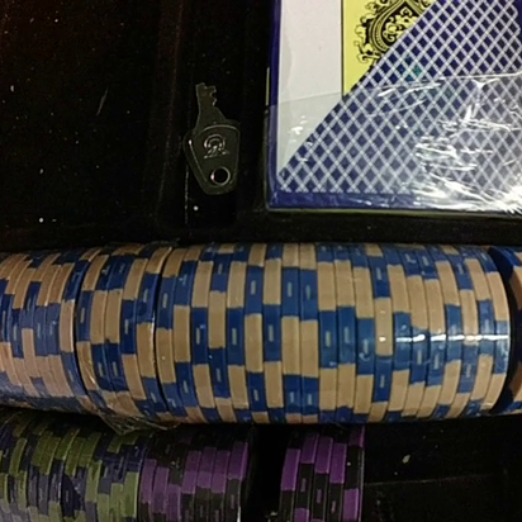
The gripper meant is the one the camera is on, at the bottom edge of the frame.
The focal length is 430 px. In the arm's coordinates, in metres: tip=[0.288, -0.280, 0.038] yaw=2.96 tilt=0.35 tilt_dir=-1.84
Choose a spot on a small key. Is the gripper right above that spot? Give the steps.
Small key: pixel (213, 140)
Where the gripper would land: (324, 519)
Error right in the image ≈ -0.028 m
Error up in the image ≈ 0.093 m
Image right, in the arm's axes = (cos(yaw), sin(yaw)) = (cos(2.96), sin(2.96)) = (-0.984, 0.181)
Image up, in the arm's axes = (-sin(yaw), cos(yaw)) = (-0.181, -0.984)
Move = error right × image right + error up × image up = -0.028 × (-0.984, 0.181) + 0.093 × (-0.181, -0.984) = (0.011, -0.097) m
Goal = tip + move = (0.288, -0.280) + (0.011, -0.097) = (0.299, -0.377) m
Length of the move = √(0.011² + (-0.097)²) = 0.098 m
Lined up (within 0.02 m)? 0.098 ≥ 0.02, so no
